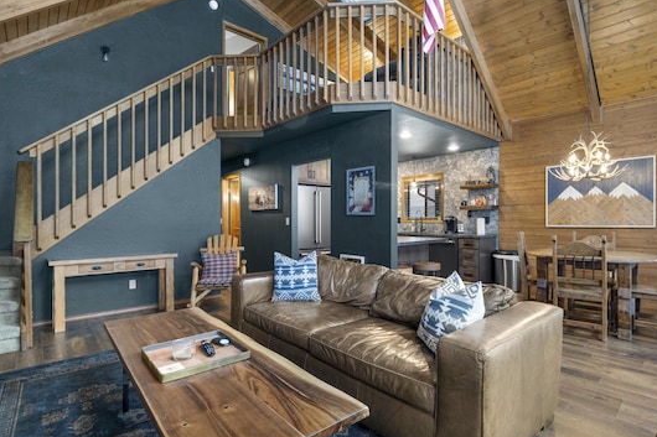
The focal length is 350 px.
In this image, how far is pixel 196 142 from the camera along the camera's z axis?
5061 mm

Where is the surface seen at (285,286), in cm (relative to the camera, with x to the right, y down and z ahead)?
(-37, 59, 308)

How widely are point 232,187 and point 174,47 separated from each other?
3.24 metres

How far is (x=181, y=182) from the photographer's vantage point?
16.3ft

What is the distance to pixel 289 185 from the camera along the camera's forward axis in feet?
19.2

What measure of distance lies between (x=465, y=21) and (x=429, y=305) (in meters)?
4.20

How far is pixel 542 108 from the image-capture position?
207 inches

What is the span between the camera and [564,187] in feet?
17.0

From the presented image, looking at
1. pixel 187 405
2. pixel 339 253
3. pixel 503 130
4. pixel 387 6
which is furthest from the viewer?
pixel 503 130

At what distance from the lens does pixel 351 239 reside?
15.1ft

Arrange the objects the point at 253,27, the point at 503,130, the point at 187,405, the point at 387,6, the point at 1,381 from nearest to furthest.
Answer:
1. the point at 187,405
2. the point at 1,381
3. the point at 387,6
4. the point at 503,130
5. the point at 253,27

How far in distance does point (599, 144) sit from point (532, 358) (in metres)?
3.39

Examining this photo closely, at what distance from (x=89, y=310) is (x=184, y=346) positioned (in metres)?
3.45

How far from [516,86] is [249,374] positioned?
546 centimetres

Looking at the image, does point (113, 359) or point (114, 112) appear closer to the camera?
point (113, 359)

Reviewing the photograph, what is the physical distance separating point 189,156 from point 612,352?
17.5 ft

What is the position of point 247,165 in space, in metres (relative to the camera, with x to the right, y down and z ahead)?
(-1.61, -1.06, 7.04)

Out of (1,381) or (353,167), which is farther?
(353,167)

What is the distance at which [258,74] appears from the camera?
5.31 metres

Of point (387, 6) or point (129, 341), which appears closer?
point (129, 341)

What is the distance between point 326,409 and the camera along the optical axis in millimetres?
1292

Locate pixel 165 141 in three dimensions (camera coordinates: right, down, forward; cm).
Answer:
(-260, -123, 567)

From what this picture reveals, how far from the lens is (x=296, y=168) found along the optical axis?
5842 millimetres
